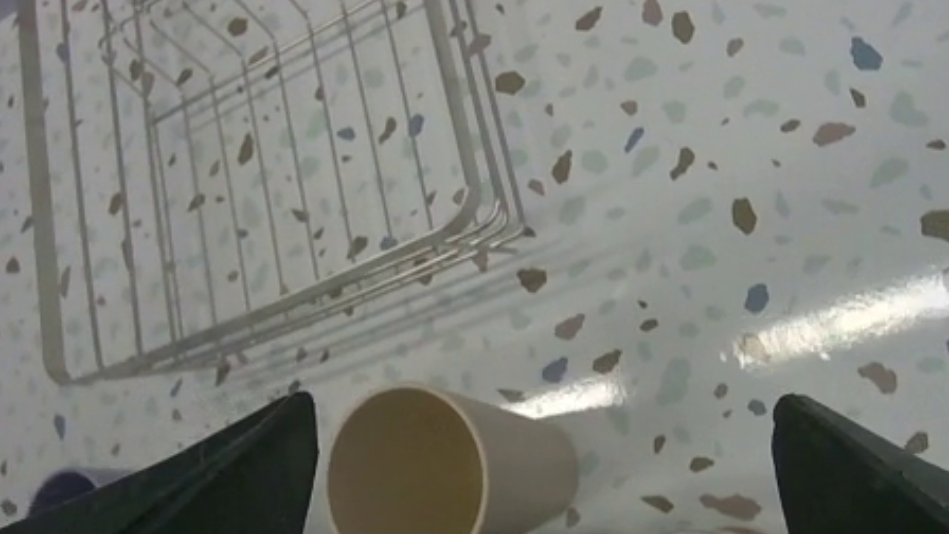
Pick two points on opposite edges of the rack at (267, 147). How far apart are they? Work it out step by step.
Real span ≈ 31.1 cm
Edges: (24, 92), (482, 54)
Apparent span = √((482 - 24)² + (92 - 54)²) = 460 px
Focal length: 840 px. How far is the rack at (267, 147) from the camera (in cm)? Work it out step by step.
Depth = focal length · real span / apparent span = 840 · 31.1 / 460 = 56.8 cm
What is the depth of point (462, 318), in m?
0.51
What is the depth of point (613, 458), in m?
0.46
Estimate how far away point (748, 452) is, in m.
0.43
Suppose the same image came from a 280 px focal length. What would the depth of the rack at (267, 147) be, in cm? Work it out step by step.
Depth = focal length · real span / apparent span = 280 · 31.1 / 460 = 18.9 cm
